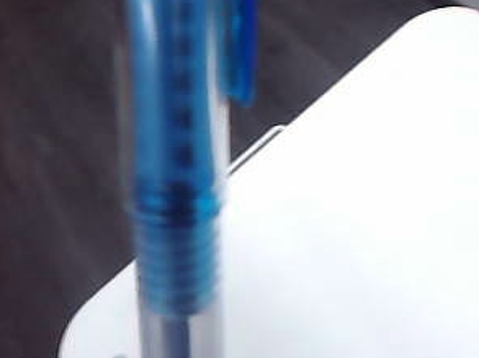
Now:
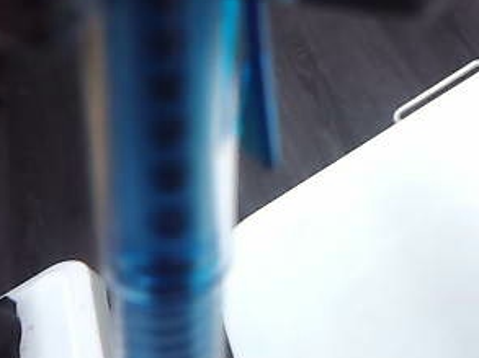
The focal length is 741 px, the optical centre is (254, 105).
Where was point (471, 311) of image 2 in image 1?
[290, 340]
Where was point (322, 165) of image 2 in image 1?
hidden
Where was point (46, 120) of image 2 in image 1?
out of view
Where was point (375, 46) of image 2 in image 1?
hidden
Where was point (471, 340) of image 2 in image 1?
out of view
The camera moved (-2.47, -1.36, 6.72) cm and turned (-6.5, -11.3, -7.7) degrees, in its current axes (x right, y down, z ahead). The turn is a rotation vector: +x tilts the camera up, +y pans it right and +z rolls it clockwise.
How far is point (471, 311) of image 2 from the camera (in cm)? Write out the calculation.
Same point in image 1: (290, 340)
Lens distortion: small
Without the rotation = (290, 340) rotated by (6.5, 11.3, 7.7) degrees = (410, 267)
Disparity in x = 410 − 471 = -61 px
Pixels from centre = 410 − 254 = 156 px
Depth = (focal length × move right − pixels from centre × move ahead) / disparity = (741 × (-2.47) − 156 × 6.72) / (-61) = (-1830.27 − 1048.32) / (-61) = -2878.59 / (-61) = 47.2 cm
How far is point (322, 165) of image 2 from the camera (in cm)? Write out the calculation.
Same point in image 1: hidden, so can't triangulate
Depth ≈ 156.2 cm
